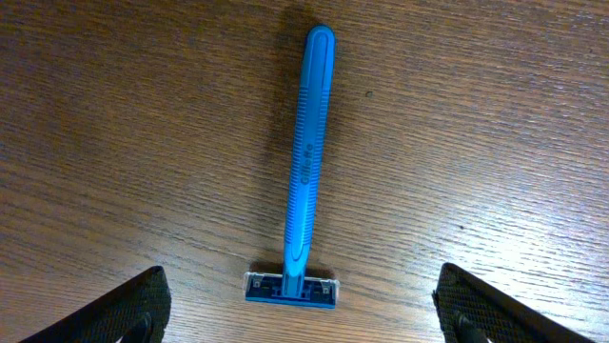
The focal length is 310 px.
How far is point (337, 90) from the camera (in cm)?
11.5
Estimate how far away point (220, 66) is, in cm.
11.2
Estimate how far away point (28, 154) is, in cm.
12.6
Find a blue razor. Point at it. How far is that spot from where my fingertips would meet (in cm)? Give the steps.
Where the fingertips would meet: at (301, 281), depth ≈ 9.5 cm
Blue razor: at (290, 289), depth ≈ 12.9 cm
Forward = object depth − fingertip depth = 12.9 − 9.5 = 3.4 cm
Right of the fingertips ≈ -0.5 cm
Down from the fingertips ≈ 1.5 cm
Total distance = √(forward² + right² + down²) = √(3.4² + (-0.5)² + 1.5²) = 3.7 cm
